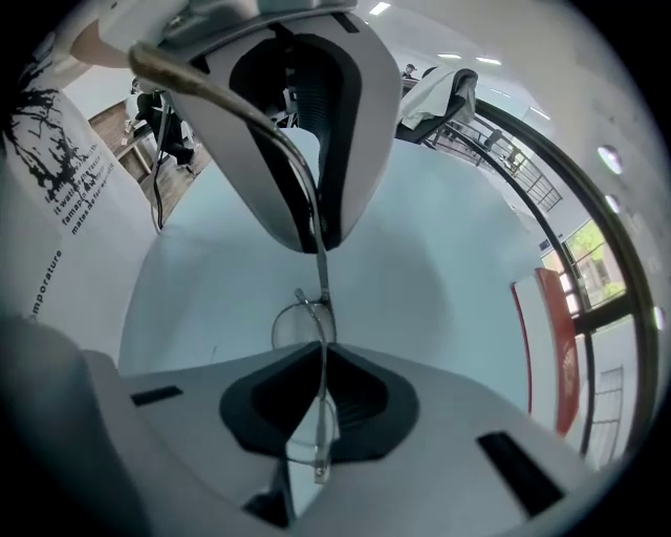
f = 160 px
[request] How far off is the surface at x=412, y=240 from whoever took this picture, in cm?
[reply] 18.9
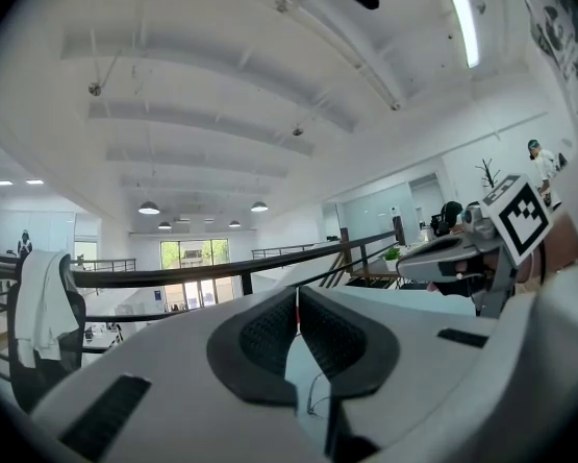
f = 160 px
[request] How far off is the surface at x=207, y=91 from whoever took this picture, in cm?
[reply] 202.4
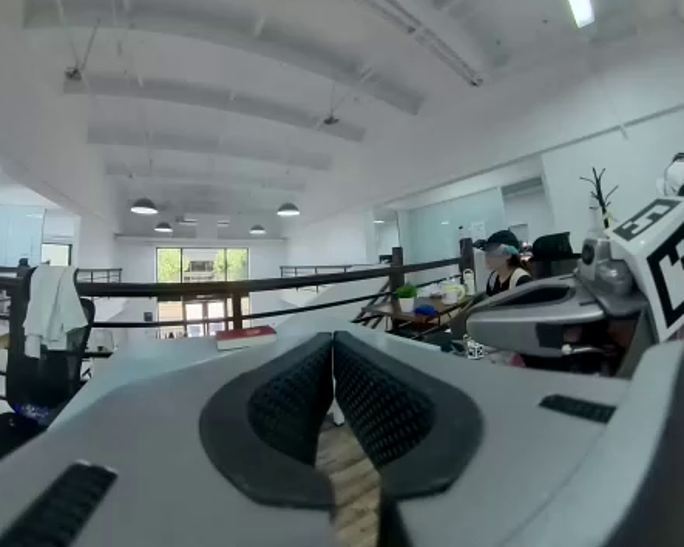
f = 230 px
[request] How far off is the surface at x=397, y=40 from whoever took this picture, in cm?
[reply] 201.1
